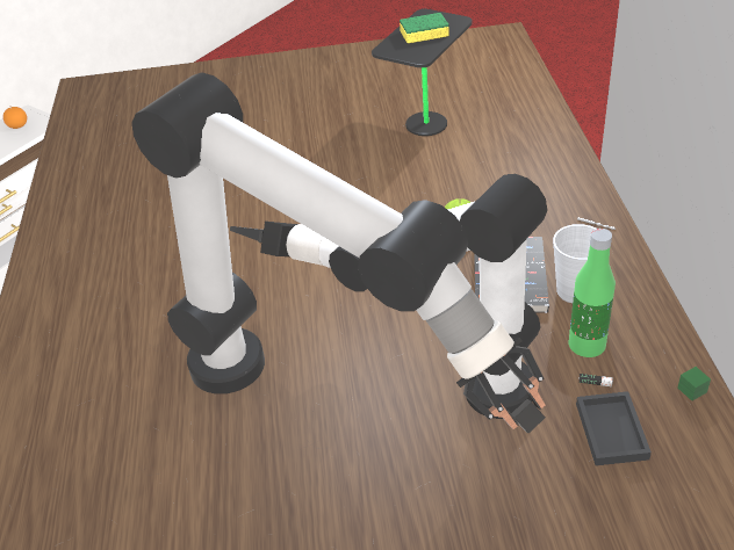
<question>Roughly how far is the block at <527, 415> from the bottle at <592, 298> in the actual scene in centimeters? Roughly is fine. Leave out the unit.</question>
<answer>32</answer>
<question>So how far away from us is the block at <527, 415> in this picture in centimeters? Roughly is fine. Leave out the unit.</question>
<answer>106</answer>
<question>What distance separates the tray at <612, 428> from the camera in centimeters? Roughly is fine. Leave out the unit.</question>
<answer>129</answer>
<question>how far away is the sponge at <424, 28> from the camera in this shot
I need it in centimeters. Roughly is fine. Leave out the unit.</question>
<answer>176</answer>
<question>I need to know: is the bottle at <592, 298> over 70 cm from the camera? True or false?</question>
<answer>true</answer>
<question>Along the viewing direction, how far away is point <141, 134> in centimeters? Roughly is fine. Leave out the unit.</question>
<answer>108</answer>
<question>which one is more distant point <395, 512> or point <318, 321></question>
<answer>point <318, 321></answer>
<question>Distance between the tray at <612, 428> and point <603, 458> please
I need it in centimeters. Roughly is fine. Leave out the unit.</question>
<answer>7</answer>
